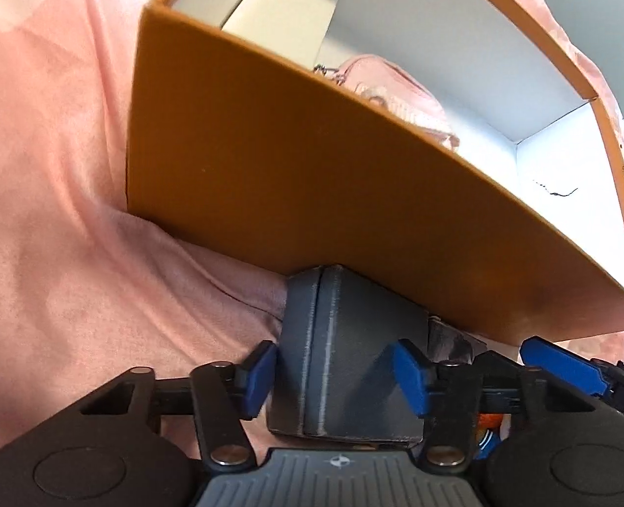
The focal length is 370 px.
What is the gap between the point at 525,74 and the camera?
24.9 centimetres

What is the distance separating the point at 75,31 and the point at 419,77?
268 millimetres

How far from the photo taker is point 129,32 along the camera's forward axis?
0.498 ft

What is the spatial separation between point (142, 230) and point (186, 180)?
43 mm

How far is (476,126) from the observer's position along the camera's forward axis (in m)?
0.306

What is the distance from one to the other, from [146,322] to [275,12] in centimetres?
19.3

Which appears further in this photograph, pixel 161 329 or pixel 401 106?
pixel 401 106

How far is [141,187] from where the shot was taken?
0.121m

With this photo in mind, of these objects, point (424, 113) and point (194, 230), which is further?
point (424, 113)

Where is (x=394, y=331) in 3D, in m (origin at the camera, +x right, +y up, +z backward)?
(0.036, -0.034, -0.155)

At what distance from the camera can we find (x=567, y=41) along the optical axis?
0.490 m

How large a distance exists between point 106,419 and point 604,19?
2358mm

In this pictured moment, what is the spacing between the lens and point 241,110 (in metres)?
0.082

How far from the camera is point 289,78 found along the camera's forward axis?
2.78 inches

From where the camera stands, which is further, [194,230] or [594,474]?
[194,230]

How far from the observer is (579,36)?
1364 millimetres

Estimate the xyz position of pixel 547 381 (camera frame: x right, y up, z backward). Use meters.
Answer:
(0.063, -0.035, -0.080)
